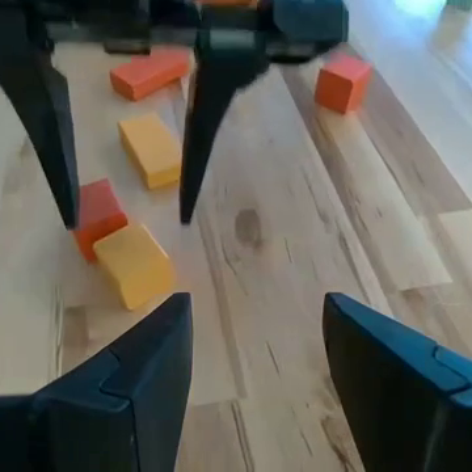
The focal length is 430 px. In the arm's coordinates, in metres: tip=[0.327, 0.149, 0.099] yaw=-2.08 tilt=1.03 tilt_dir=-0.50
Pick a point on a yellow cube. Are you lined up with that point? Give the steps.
Yellow cube: pixel (134, 261)
Going straight down, the gripper lands at: (249, 425)
Error right in the image ≈ -0.058 m
Error up in the image ≈ 0.073 m
Image right, in the arm's axes = (cos(yaw), sin(yaw)) = (cos(-2.08), sin(-2.08)) = (-0.487, -0.873)
Image up, in the arm's axes = (-sin(yaw), cos(yaw)) = (0.873, -0.487)
Move = error right × image right + error up × image up = -0.058 × (-0.487, -0.873) + 0.073 × (0.873, -0.487) = (0.092, 0.015) m
Target = tip + move = (0.327, 0.149) + (0.092, 0.015) = (0.419, 0.164) m
Distance to move = √(0.092² + 0.015²) = 0.093 m
Lined up (within 0.02 m)? 0.093 ≥ 0.02, so no
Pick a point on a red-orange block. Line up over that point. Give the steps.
Red-orange block: pixel (344, 74)
Going straight down, the gripper lands at: (249, 425)
Error right in the image ≈ 0.080 m
Error up in the image ≈ 0.243 m
Image right, in the arm's axes = (cos(yaw), sin(yaw)) = (cos(-2.08), sin(-2.08)) = (-0.487, -0.873)
Image up, in the arm's axes = (-sin(yaw), cos(yaw)) = (0.873, -0.487)
Move = error right × image right + error up × image up = 0.080 × (-0.487, -0.873) + 0.243 × (0.873, -0.487) = (0.173, -0.188) m
Target = tip + move = (0.327, 0.149) + (0.173, -0.188) = (0.500, -0.039) m
Distance to move = √(0.173² + (-0.188)²) = 0.255 m
Lined up before moving (within 0.02 m)? 0.255 ≥ 0.02, so no
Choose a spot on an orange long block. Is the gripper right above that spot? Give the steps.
Orange long block: pixel (152, 71)
Going straight down, the gripper lands at: (249, 425)
Error right in the image ≈ -0.069 m
Error up in the image ≈ 0.265 m
Image right, in the arm's axes = (cos(yaw), sin(yaw)) = (cos(-2.08), sin(-2.08)) = (-0.487, -0.873)
Image up, in the arm's axes = (-sin(yaw), cos(yaw)) = (0.873, -0.487)
Move = error right × image right + error up × image up = -0.069 × (-0.487, -0.873) + 0.265 × (0.873, -0.487) = (0.265, -0.069) m
Target = tip + move = (0.327, 0.149) + (0.265, -0.069) = (0.592, 0.080) m
Distance to move = √(0.265² + (-0.069)²) = 0.274 m
Lined up (within 0.02 m)? 0.274 ≥ 0.02, so no
